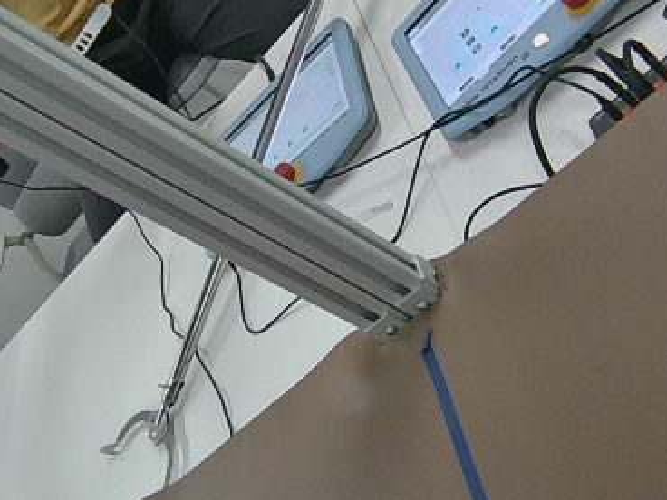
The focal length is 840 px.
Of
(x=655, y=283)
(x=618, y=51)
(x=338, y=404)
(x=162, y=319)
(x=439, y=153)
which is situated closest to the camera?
(x=655, y=283)

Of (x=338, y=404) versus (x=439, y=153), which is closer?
(x=338, y=404)

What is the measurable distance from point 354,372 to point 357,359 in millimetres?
10

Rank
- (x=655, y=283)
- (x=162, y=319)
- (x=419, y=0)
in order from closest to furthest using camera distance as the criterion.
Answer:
(x=655, y=283)
(x=419, y=0)
(x=162, y=319)

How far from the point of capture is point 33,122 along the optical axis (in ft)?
1.495

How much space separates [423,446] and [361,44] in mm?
630

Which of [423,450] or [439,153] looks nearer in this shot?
[423,450]

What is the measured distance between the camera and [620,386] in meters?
0.494

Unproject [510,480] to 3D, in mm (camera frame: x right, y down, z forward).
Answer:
(106, 140, 519)

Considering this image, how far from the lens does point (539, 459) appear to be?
0.512 meters

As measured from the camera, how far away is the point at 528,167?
768 mm

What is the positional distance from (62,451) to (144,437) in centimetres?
22.6

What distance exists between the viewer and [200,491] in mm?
745

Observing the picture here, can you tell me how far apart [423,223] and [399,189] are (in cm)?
6.5

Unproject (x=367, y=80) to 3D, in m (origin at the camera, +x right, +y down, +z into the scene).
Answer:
(0.040, -0.203, 1.009)

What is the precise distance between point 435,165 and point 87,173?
453 mm

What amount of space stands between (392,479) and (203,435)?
0.427m

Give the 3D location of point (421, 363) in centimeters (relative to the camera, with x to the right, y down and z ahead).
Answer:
(6.3, 8.2, 61.3)

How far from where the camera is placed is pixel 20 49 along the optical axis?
42.6 centimetres

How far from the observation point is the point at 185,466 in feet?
3.171

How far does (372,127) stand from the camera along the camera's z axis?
965 mm

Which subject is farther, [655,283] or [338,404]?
[338,404]

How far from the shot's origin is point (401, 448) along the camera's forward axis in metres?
0.593
